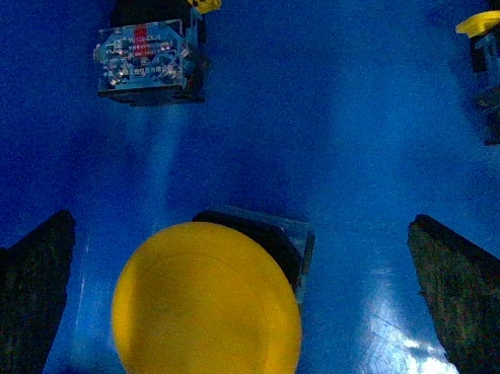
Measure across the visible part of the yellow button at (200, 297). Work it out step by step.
Physical size ≈ 3.8 cm
Edge pixels: (114, 297), (295, 297)
Size in the image = 295 − 114 = 181 px
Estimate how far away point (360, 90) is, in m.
0.151
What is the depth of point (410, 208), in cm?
13.9
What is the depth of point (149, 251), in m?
0.085
